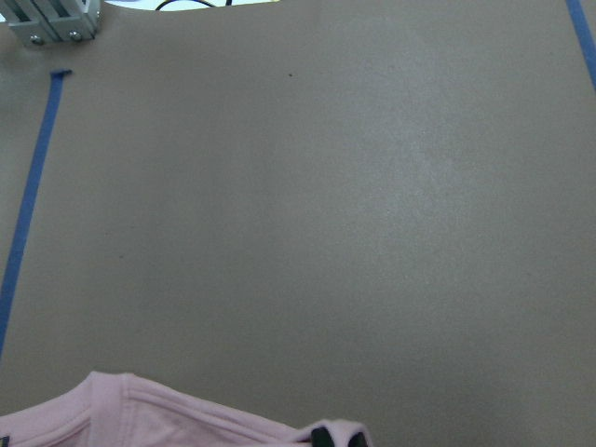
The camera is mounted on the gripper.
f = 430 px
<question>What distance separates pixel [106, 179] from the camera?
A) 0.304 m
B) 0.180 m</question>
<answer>A</answer>
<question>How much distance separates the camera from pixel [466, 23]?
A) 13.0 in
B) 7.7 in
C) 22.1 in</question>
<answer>A</answer>
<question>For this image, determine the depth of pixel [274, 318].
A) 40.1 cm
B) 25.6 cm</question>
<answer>B</answer>
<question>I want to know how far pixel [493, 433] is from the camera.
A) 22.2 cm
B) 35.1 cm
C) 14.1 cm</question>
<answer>A</answer>
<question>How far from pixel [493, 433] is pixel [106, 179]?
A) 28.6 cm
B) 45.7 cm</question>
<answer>A</answer>
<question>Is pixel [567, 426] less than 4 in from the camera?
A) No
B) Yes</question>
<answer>A</answer>
